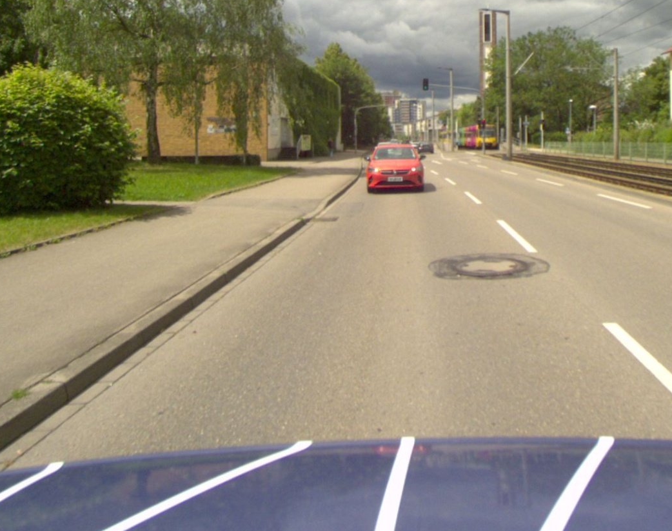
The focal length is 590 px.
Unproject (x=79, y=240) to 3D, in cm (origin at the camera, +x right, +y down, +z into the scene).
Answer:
(-380, -47, 954)

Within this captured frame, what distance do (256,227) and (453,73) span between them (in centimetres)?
5827

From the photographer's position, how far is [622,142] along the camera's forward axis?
1344 inches

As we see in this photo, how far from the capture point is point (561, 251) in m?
8.01

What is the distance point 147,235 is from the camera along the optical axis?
10232 mm

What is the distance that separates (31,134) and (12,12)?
23.4 meters

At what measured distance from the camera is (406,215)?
12.4 m

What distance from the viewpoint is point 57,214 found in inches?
443

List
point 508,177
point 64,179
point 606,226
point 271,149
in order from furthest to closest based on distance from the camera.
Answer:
1. point 271,149
2. point 508,177
3. point 64,179
4. point 606,226

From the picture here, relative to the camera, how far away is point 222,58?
23.2m

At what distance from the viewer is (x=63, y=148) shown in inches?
417

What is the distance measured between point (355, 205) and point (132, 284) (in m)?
8.68

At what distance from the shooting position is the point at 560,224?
400 inches

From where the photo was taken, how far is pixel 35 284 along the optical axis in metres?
7.15

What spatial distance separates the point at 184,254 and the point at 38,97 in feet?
15.0

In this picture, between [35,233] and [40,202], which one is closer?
[35,233]

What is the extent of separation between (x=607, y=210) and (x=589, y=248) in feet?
14.0

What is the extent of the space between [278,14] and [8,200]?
59.8 feet

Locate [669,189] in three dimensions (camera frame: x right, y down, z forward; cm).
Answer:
(1028, -225, 1676)

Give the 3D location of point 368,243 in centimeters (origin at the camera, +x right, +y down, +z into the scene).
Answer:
(59, -41, 979)

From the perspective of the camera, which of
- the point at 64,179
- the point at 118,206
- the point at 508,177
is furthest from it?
the point at 508,177

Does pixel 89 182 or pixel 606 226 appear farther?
pixel 89 182

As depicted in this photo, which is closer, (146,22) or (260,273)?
(260,273)
